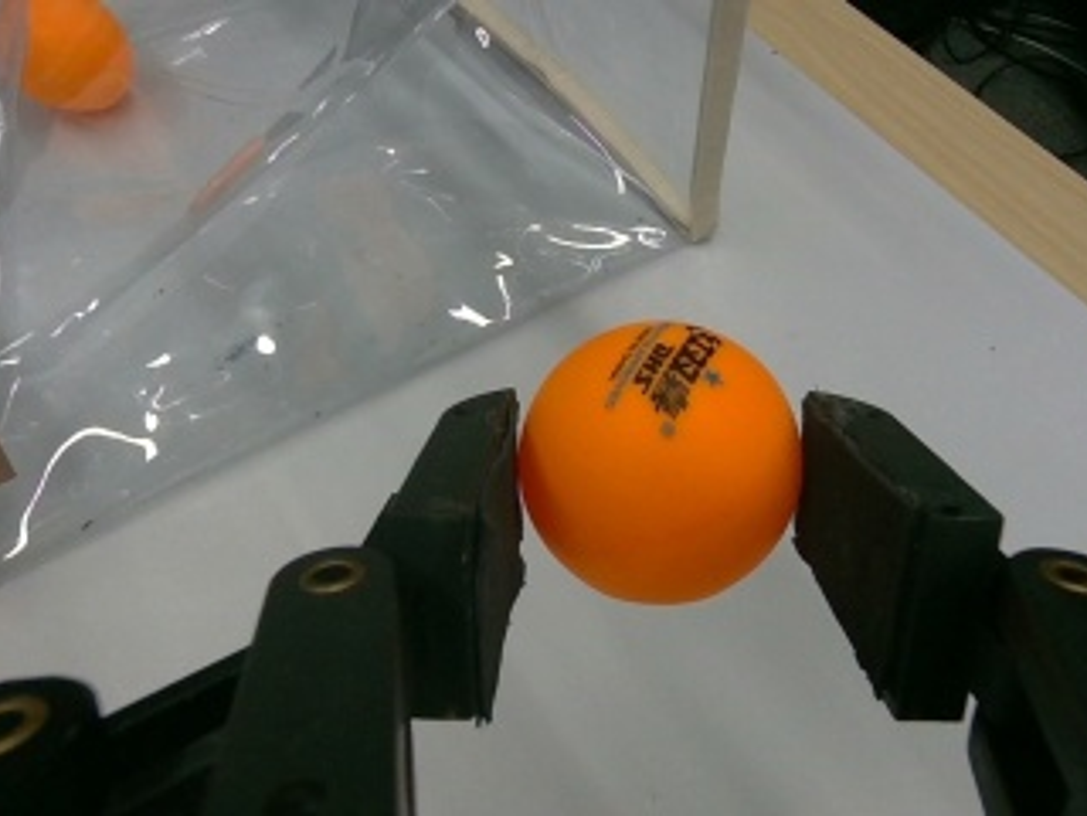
Operator: Could you tell me whether the orange ball at pixel <657, 457> would fit into a gap 20 millimetres wide? Reply YES or NO.
Robot: NO.
Operator: Let me know the depth of the orange ball at pixel <657, 457>. Report lengths in mm.
Robot: 82 millimetres.
